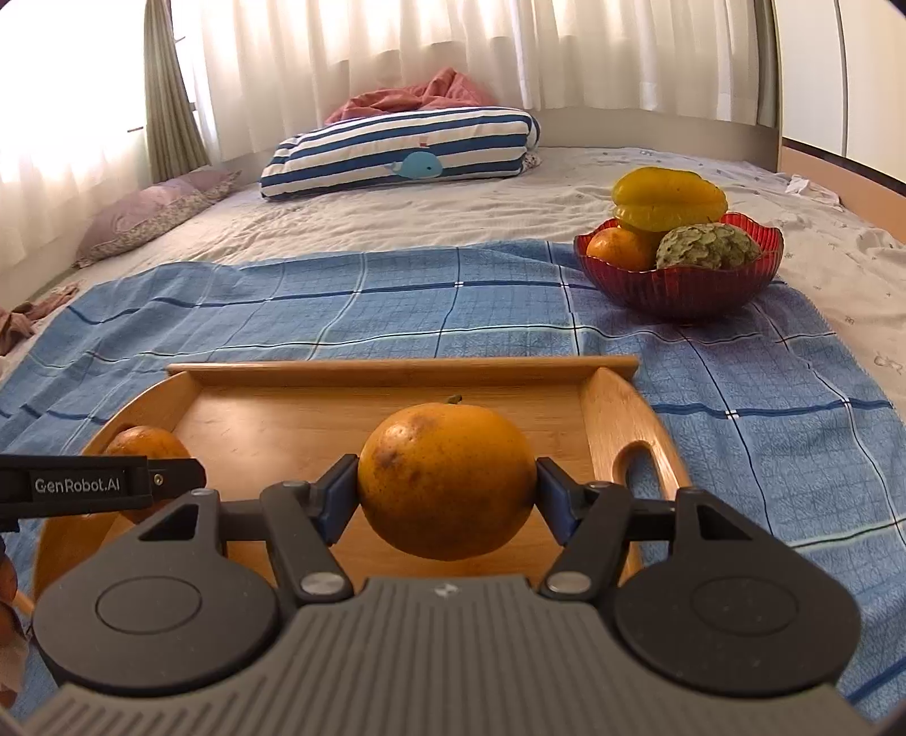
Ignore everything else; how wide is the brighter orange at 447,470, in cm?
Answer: about 5.2 cm
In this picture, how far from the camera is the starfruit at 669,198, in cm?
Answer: about 33.5 cm
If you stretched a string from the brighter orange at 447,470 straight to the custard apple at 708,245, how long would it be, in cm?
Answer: about 30.3 cm
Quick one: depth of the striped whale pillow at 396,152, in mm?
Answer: about 872 mm
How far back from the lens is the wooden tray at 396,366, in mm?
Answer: about 285 mm
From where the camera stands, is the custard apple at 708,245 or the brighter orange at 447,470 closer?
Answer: the brighter orange
